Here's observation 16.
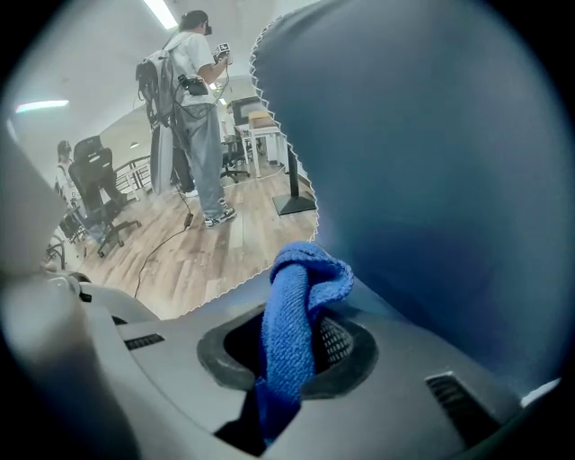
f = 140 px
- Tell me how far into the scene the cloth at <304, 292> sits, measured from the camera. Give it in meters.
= 0.076
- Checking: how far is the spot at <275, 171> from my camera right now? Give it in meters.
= 2.202
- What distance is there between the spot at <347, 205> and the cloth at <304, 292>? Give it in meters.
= 0.088
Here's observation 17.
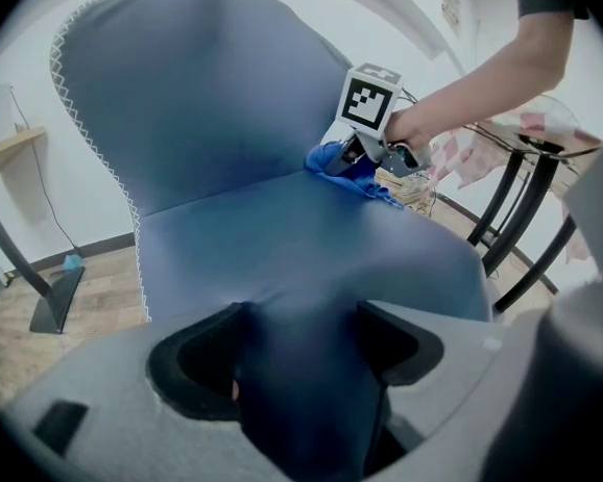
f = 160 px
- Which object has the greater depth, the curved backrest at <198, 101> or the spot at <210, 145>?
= spot at <210, 145>
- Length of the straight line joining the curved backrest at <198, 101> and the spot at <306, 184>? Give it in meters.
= 0.211
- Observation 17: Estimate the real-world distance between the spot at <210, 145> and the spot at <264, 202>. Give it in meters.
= 0.113
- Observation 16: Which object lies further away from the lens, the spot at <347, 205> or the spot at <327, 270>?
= spot at <347, 205>
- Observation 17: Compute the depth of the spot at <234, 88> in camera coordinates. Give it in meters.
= 0.149
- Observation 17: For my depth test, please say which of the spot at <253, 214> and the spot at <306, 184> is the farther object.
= spot at <306, 184>
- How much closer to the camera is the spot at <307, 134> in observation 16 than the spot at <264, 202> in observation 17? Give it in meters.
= 0.111
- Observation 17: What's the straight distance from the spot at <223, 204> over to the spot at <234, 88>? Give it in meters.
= 0.165
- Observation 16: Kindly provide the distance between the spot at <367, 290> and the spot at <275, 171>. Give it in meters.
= 2.359
